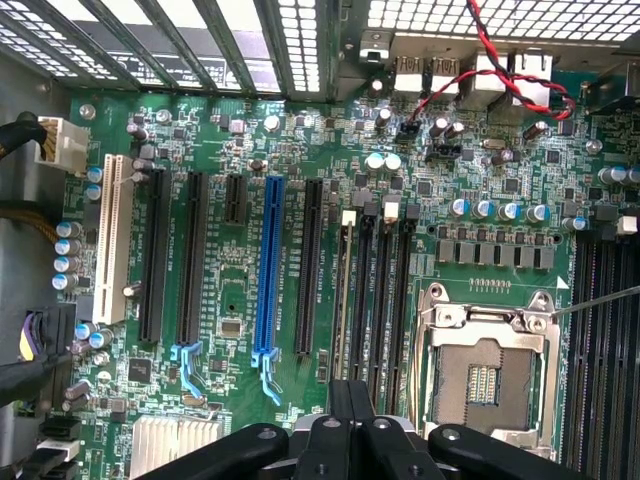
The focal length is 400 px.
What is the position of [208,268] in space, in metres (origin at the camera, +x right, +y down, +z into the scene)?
(-0.059, 0.013, 0.211)

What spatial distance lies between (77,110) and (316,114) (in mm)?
130

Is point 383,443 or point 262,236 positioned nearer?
point 383,443

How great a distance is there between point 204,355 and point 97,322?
56 mm

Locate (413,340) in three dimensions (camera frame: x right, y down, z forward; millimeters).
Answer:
(50, 50, 207)

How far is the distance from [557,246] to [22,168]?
27.6 cm

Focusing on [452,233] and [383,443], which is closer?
[383,443]

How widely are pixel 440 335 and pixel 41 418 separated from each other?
0.701ft

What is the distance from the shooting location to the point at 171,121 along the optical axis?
0.212 m

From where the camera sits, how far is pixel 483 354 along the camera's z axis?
0.673 feet

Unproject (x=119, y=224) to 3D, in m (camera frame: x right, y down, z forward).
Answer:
(-0.101, -0.010, 0.198)

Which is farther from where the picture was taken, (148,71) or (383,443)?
(148,71)

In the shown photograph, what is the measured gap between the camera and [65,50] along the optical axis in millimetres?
171

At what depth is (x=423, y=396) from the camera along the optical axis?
0.677 feet

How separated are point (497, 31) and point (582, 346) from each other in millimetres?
161

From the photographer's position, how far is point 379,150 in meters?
0.210

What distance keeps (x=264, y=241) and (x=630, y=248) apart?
189 mm

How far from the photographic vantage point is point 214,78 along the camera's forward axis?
19.7cm

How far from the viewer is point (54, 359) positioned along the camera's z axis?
195 mm

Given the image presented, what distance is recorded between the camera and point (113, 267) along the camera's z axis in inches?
7.73

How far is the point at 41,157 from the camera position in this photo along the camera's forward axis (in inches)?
7.34
